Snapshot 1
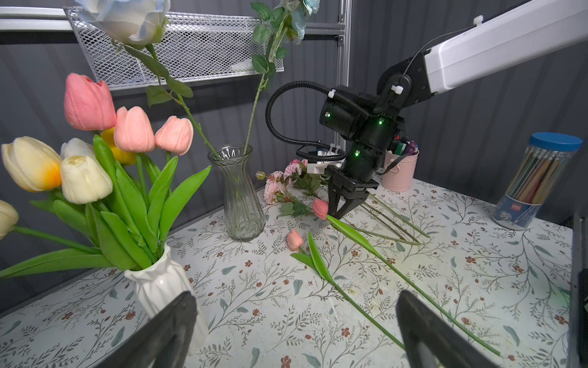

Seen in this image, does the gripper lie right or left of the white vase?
right
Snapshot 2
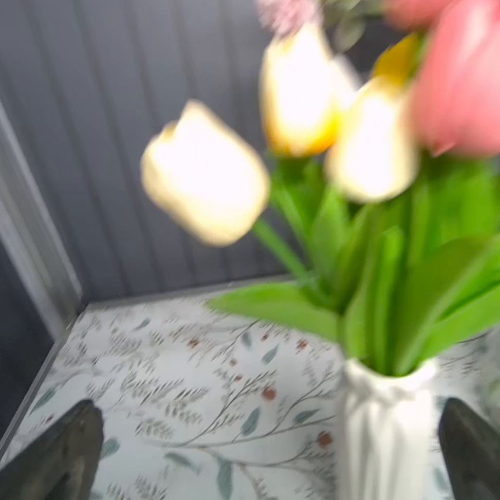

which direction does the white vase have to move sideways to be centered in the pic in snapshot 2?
left
